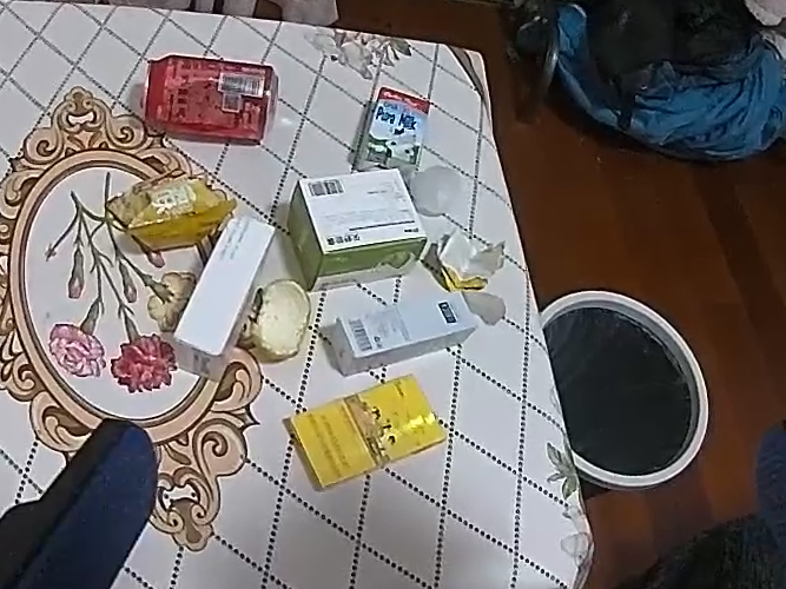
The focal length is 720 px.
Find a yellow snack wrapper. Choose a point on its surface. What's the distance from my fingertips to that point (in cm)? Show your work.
Where the fingertips would meet: pixel (453, 400), depth ≈ 13.1 cm
Yellow snack wrapper: pixel (380, 424), depth ≈ 47.9 cm
Ahead = object depth − fingertip depth = 47.9 − 13.1 = 34.8 cm
Right of the fingertips ≈ -5.1 cm
Down from the fingertips ≈ 11.1 cm
Distance = √(ahead² + right² + down²) = √(34.8² + (-5.1)² + 11.1²) = 36.9 cm
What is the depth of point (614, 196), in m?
1.372
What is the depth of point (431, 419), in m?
0.494
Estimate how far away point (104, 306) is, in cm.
47.1
